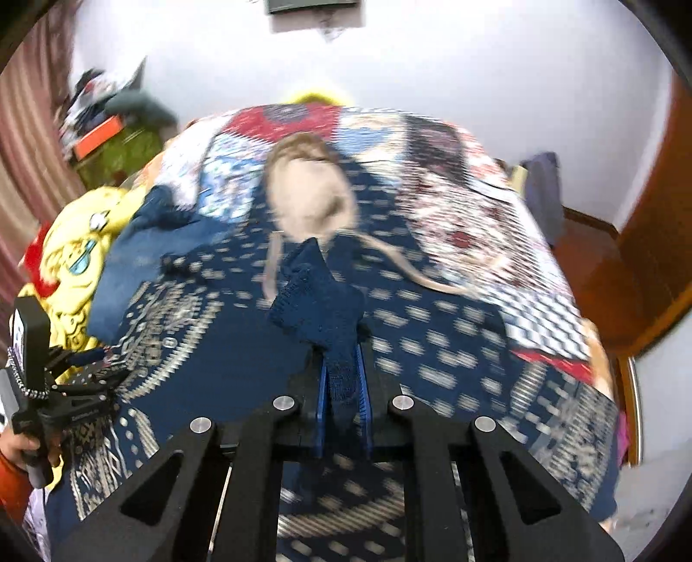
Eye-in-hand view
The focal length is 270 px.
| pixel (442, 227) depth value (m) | 0.371 |
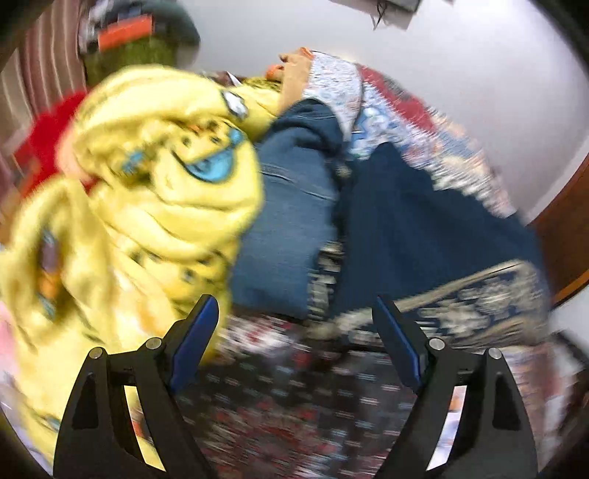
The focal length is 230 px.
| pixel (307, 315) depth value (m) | 0.186 |
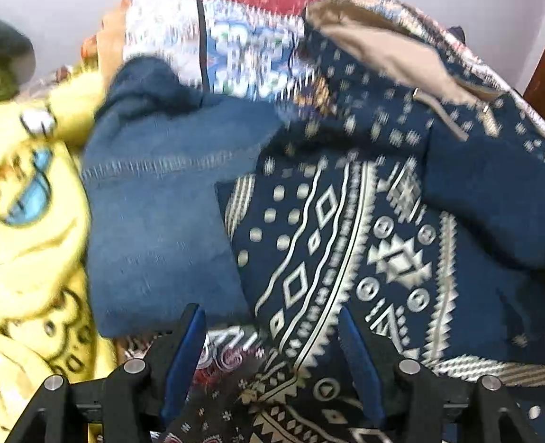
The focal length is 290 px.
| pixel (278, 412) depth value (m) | 0.128 |
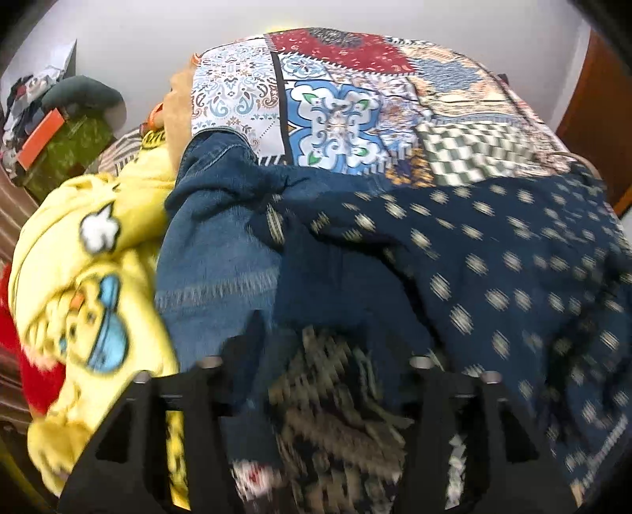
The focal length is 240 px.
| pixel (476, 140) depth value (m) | 0.209 |
